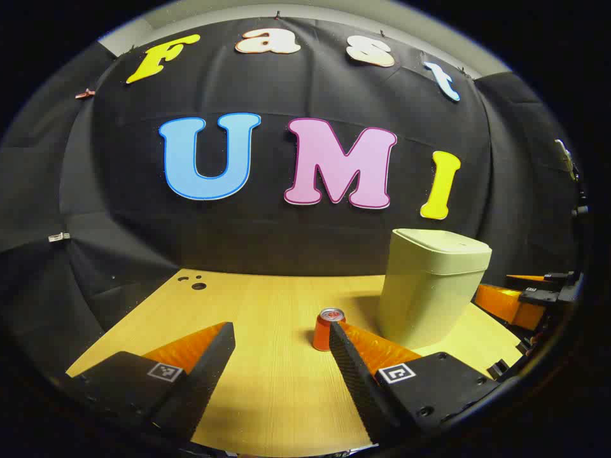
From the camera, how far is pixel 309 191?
61.8 cm

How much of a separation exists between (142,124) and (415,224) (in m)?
1.061

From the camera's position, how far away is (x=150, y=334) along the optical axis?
0.326 m

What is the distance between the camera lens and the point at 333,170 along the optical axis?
59.9 cm

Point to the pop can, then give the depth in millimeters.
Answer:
(324, 327), 363 millimeters

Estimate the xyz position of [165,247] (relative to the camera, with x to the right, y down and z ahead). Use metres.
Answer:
(-0.525, 0.076, 0.637)

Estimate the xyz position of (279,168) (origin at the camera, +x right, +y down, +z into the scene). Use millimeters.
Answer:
(-74, -208, 591)

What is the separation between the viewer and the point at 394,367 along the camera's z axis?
7.3cm

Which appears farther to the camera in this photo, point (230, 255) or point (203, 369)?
point (230, 255)

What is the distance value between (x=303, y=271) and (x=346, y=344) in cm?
63.7

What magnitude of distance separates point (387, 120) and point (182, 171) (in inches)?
27.28

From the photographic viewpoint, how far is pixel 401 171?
0.593 m

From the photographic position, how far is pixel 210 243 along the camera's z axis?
2.178ft

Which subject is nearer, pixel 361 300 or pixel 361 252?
pixel 361 300

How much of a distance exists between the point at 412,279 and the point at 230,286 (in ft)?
1.861

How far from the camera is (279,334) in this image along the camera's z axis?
428mm

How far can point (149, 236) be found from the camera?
1.980 feet
